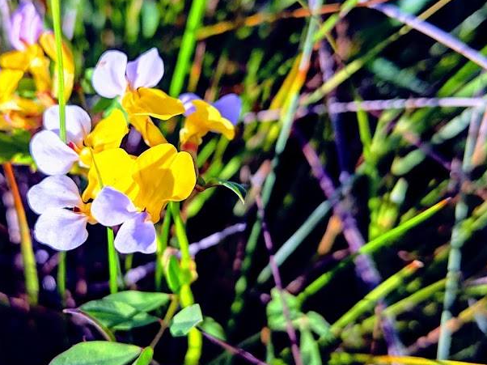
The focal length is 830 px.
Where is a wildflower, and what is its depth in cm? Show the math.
Position in the image: (78, 215)
Endpoints: (27, 201), (154, 233)
Span in the image = √((154 − 27)² + (233 − 201)²) = 131 px
Real span ≈ 1.2 cm
Depth = focal length × real span / span in the image = 830 × 1.2 / 131 = 7.6 cm
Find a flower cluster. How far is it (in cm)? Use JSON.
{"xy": [90, 142], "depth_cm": 8.0}
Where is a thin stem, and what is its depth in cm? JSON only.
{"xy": [53, 3], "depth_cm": 7.4}
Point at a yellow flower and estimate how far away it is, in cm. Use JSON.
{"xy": [144, 177], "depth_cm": 7.6}
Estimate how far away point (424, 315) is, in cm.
10.8
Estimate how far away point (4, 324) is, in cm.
10.6
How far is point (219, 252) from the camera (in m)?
0.109
